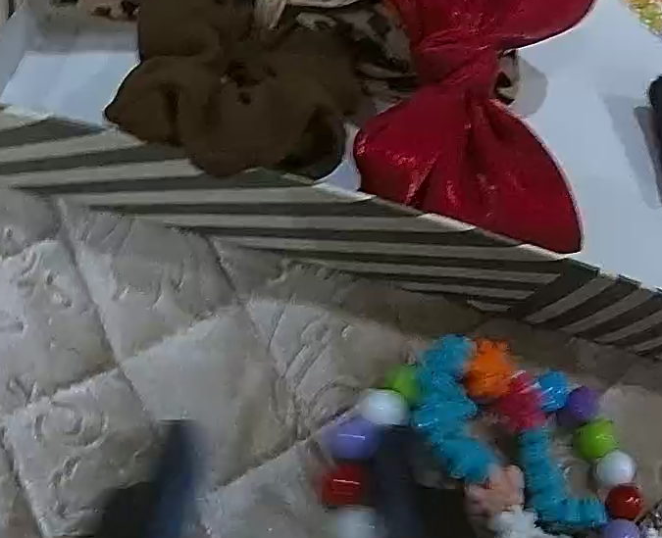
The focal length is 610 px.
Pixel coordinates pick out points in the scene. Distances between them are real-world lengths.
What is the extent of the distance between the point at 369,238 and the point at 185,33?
0.181 feet

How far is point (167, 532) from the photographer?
3.49 inches

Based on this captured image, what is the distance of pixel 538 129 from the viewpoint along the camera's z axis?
176 millimetres

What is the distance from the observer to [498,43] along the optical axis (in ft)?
0.468

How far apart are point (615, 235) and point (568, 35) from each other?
0.274 ft

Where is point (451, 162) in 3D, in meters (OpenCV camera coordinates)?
(0.027, -0.024, 0.131)

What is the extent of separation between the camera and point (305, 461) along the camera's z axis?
0.404ft

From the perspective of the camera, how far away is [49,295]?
127mm

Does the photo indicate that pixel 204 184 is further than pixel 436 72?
No

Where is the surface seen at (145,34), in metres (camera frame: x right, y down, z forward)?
(-0.036, -0.047, 0.110)

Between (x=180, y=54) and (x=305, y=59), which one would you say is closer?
(x=180, y=54)

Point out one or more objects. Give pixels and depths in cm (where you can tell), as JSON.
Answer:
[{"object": "brown scrunchie", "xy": [235, 83]}, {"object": "striped tray", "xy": [250, 211], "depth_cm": 12.2}, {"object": "red bow", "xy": [460, 50], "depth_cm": 13.7}]

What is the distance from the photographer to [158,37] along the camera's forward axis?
0.110 metres

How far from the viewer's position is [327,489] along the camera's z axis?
12.0cm

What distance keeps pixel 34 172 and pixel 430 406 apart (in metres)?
0.101

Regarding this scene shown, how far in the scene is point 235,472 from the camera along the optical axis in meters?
0.119
